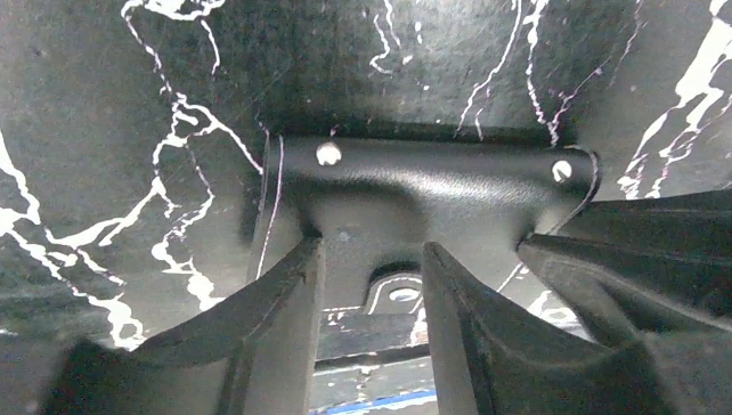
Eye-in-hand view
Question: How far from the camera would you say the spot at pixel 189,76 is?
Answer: 11.5 centimetres

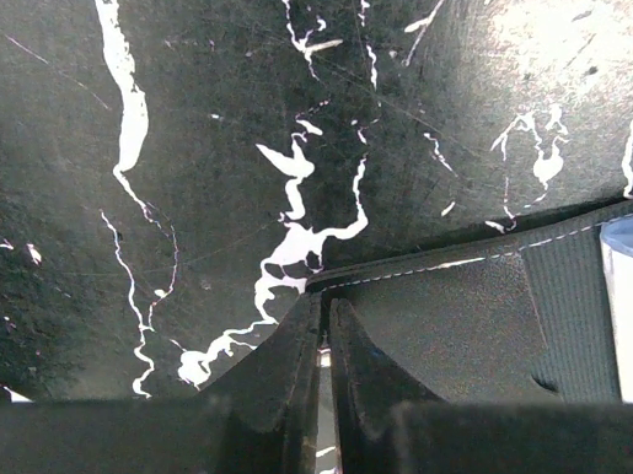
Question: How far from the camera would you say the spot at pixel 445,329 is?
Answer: 14.9 centimetres

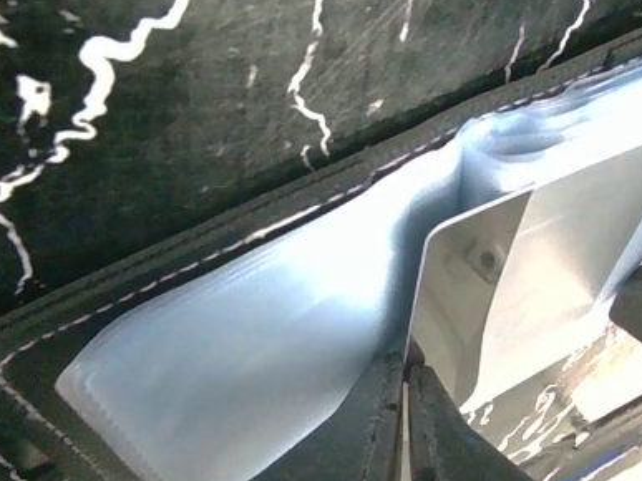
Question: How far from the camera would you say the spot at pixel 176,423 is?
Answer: 11.8 centimetres

